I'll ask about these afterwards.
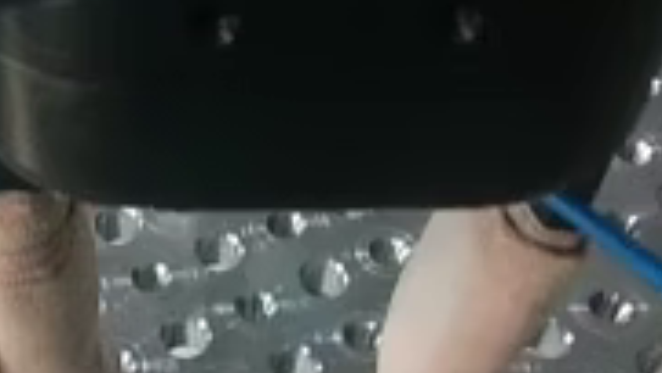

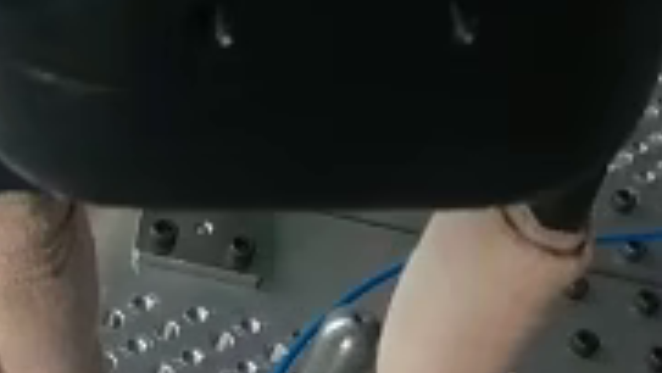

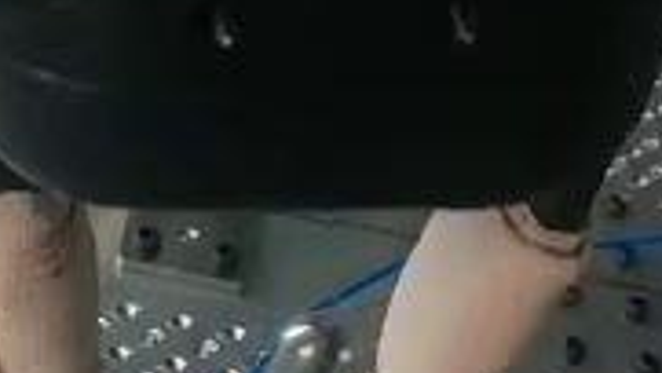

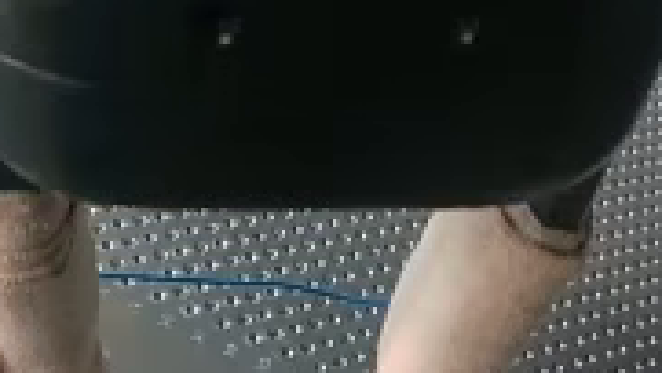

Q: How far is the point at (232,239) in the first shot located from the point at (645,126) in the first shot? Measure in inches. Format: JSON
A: {"value_in": 3.5}
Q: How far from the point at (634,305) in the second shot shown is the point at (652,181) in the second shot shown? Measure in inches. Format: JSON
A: {"value_in": 3.4}
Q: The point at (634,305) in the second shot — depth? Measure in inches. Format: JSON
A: {"value_in": 18.6}
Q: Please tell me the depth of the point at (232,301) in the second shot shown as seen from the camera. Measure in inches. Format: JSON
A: {"value_in": 16.2}
